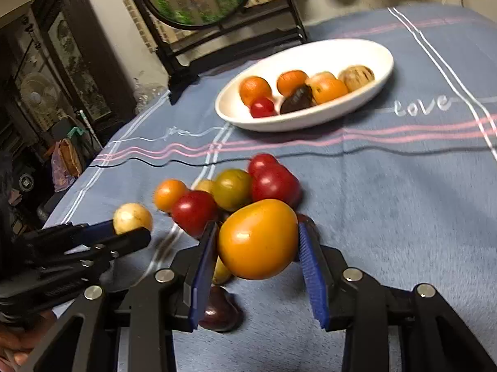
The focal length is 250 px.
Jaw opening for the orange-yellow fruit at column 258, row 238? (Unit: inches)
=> 1.6 in.
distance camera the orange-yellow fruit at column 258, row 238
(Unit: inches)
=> 4.1 in.
